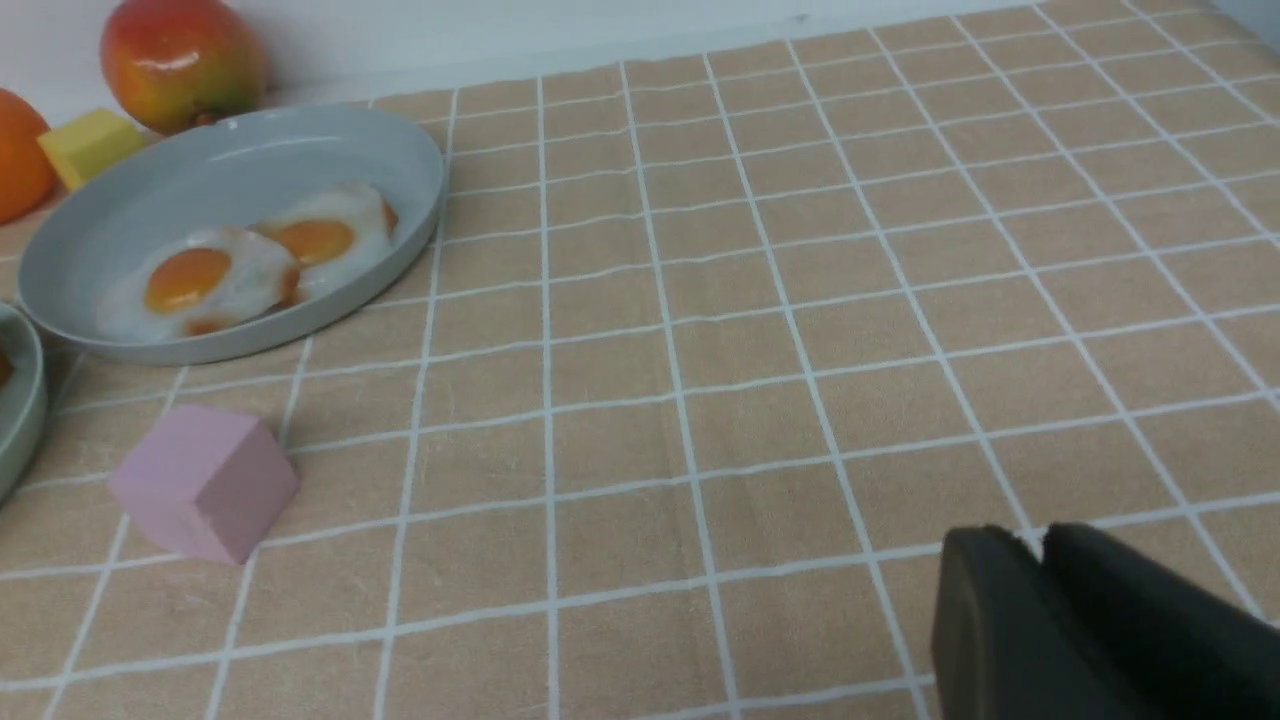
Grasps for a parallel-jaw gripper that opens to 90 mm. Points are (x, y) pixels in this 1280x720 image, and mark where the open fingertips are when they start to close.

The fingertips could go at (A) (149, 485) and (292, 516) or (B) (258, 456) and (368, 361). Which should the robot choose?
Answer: A

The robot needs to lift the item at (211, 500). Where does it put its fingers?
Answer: [[174, 568], [289, 447]]

